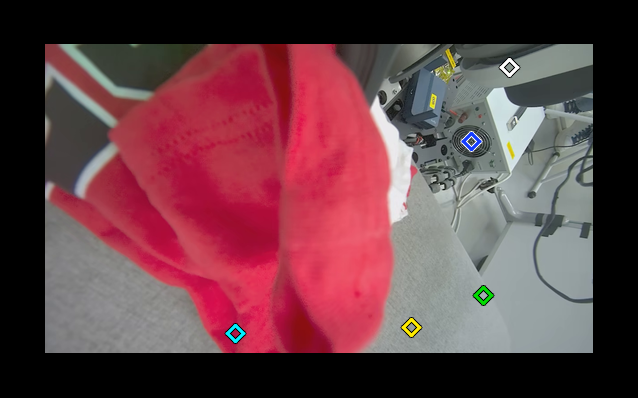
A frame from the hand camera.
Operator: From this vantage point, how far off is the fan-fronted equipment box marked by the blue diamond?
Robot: 65.7 centimetres
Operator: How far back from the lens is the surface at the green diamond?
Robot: 27.9 centimetres
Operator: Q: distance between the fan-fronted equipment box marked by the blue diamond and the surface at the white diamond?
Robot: 55.6 centimetres
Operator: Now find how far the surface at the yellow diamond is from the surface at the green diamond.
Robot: 15.0 centimetres
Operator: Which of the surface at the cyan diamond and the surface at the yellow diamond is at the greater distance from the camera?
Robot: The surface at the yellow diamond
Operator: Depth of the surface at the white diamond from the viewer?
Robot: 18.7 centimetres
